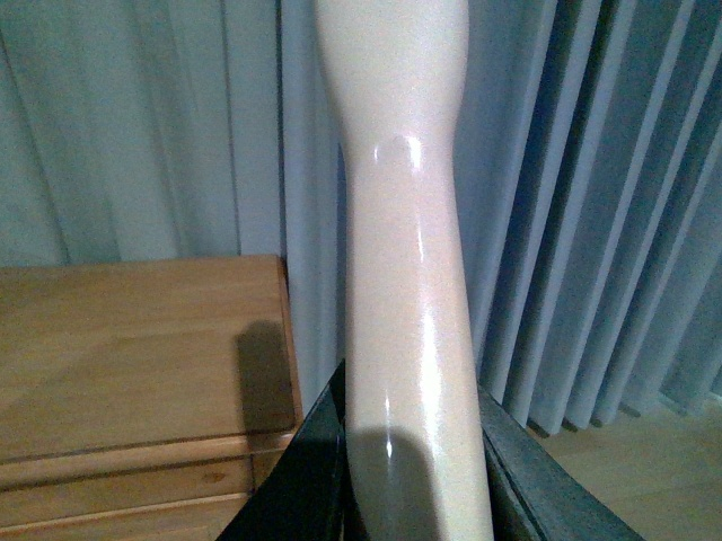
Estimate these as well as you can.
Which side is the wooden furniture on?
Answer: The wooden furniture is on the left side.
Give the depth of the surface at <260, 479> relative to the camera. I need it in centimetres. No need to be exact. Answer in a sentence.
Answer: The depth at the surface at <260, 479> is 47 cm.
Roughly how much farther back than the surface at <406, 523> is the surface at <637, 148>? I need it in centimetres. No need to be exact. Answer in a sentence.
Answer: From the viewpoint, the surface at <637, 148> is farther than the surface at <406, 523> by approximately 72 cm.
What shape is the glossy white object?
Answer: It is long and rounded, with a narrower section partway along it.
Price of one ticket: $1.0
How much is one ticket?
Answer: $1.0
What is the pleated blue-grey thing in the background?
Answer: It looks like a curtain.
